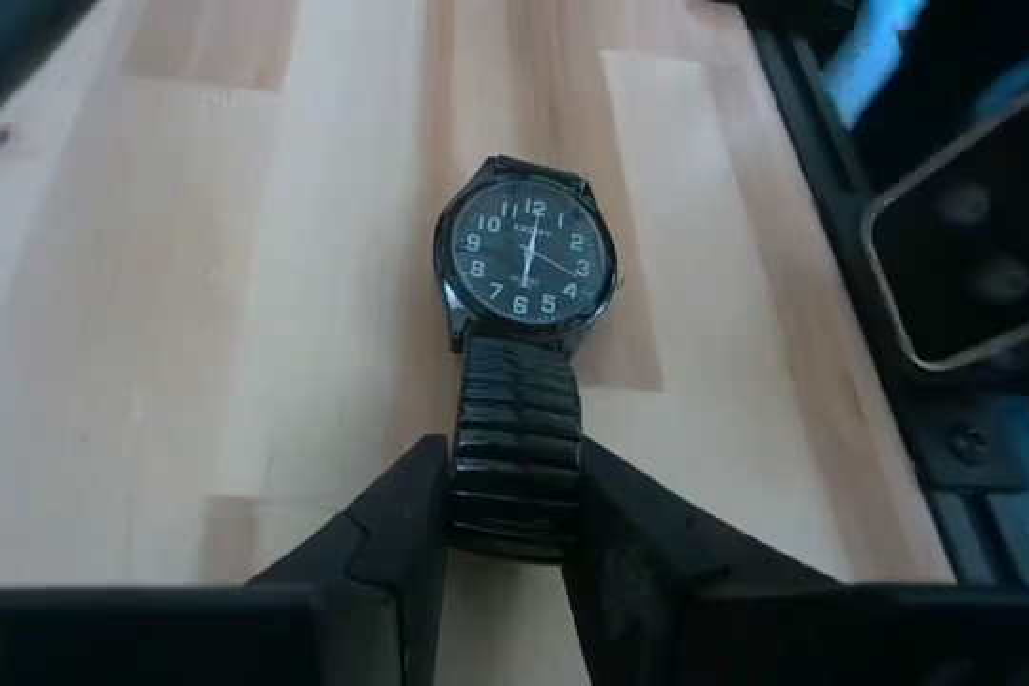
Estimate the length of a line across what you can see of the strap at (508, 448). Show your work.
Physical size ≈ 1.9 cm
Endpoints: (454, 444), (580, 454)
Apparent size = sqrt((580 - 454)^2 + (454 - 444)^2) = 126 px
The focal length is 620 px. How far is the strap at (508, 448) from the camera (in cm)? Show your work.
Distance = focal length * physical size / apparent size = 620 * 1.9 / 126 = 9.3 cm
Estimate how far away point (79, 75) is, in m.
0.143
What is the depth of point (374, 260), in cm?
13.2
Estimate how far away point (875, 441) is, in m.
0.132
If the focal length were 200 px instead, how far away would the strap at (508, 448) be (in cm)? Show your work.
Distance = focal length * physical size / apparent size = 200 * 1.9 / 126 = 3.0 cm
